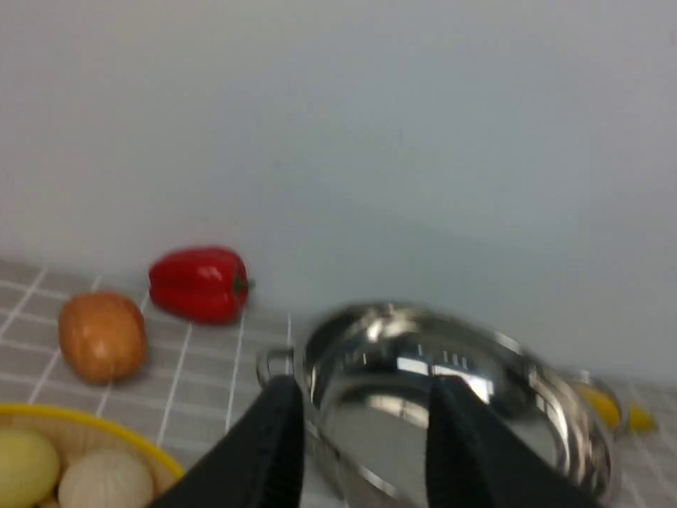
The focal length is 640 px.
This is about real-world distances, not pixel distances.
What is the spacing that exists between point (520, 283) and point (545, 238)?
5.9cm

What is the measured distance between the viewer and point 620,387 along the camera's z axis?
0.71 metres

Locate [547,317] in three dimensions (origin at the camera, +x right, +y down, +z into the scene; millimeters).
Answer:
(234, 71, 706)

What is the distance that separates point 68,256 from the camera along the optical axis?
0.61m

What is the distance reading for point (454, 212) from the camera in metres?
0.62

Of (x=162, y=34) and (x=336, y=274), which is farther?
(x=336, y=274)

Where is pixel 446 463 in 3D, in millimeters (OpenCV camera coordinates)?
(17, 34, 102)

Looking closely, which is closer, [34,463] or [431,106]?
[34,463]

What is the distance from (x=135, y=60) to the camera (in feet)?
1.71

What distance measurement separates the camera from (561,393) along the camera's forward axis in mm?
538

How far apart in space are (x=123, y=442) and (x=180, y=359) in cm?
16.6

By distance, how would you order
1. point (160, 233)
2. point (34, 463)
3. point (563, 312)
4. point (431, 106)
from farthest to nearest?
1. point (563, 312)
2. point (160, 233)
3. point (431, 106)
4. point (34, 463)

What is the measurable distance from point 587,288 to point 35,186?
0.56 m

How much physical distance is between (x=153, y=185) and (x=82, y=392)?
19.4 centimetres

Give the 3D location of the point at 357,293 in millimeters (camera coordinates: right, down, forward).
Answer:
(20, 41, 665)

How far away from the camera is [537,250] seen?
25.68 inches

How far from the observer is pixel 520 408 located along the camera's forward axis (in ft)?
1.81

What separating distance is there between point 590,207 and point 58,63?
49.6cm

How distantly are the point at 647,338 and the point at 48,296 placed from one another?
2.103 feet

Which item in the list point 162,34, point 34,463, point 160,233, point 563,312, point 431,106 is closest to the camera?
point 34,463

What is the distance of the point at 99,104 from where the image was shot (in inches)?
21.20

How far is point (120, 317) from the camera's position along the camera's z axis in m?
0.49

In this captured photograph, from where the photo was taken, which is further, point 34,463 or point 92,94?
point 92,94
